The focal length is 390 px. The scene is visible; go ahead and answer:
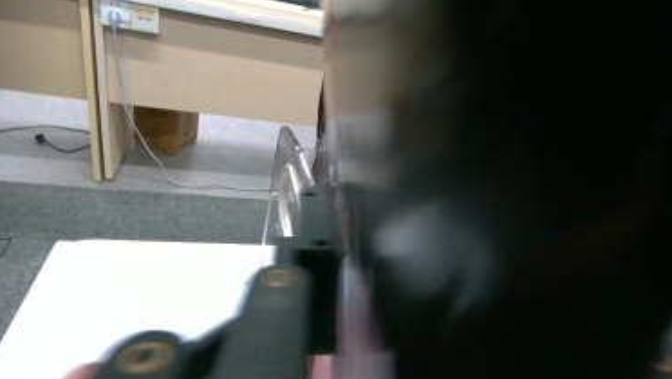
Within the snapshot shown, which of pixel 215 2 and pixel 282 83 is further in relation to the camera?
pixel 282 83

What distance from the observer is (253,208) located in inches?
62.46

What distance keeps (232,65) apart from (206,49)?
10.0cm

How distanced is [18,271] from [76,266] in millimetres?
1025

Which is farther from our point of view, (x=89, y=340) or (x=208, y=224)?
(x=208, y=224)

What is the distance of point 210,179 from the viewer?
169.2 centimetres

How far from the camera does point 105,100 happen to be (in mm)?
1335

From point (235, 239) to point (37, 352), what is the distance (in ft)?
3.838

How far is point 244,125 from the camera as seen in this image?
228.6cm

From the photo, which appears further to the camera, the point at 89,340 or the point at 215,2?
the point at 215,2

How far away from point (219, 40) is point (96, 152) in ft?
2.084

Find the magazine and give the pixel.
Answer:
[522, 195]

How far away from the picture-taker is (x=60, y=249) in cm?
31.0

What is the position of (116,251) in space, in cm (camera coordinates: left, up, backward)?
(18.8, -5.3, -32.6)

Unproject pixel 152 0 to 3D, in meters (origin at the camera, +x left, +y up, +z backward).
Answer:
(0.575, 0.592, -1.194)

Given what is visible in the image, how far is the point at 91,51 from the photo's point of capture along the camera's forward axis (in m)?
1.235

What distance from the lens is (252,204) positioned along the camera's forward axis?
1.601 m

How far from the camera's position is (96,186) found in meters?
1.445
